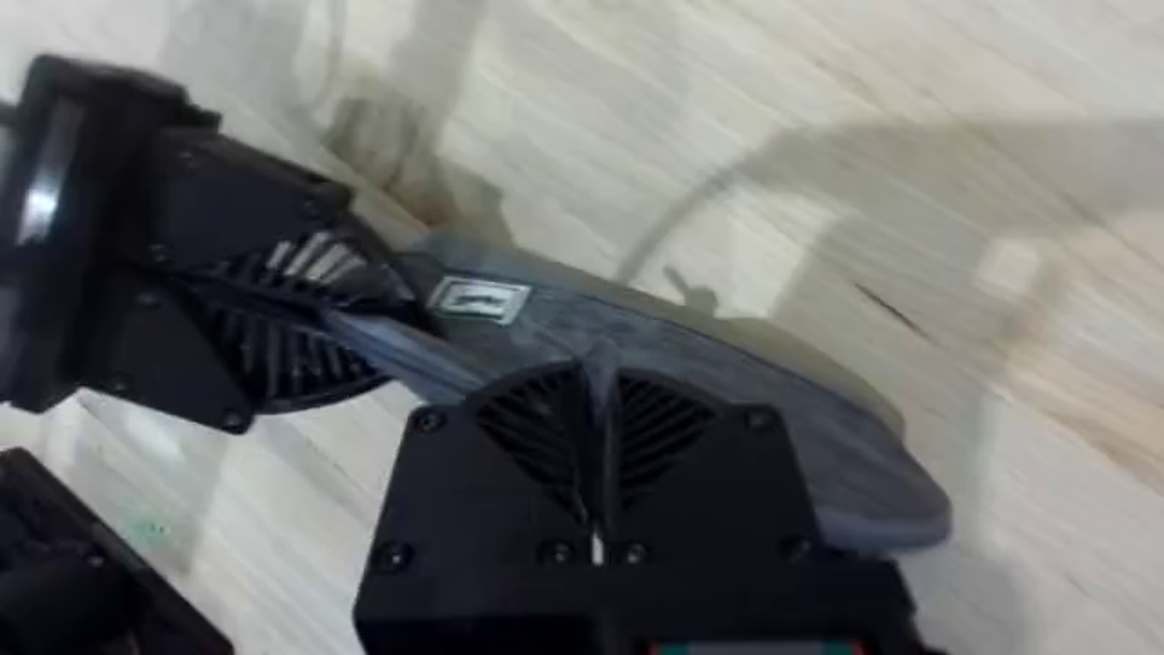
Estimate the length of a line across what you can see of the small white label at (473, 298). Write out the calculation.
Actual span ≈ 3.4 cm
Opposite edges: (433, 292), (522, 306)
Span in the image = √((522 − 433)² + (306 − 292)²) = 90 px
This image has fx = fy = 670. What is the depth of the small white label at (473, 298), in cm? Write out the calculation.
Depth = focal length × actual span ÷ span in the image = 670 × 3.4 ÷ 90 = 25.3 cm
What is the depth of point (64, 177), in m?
0.181
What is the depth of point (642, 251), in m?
0.287
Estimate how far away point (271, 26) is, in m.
0.322
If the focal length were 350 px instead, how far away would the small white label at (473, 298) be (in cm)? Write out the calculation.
Depth = focal length × actual span ÷ span in the image = 350 × 3.4 ÷ 90 = 13.2 cm
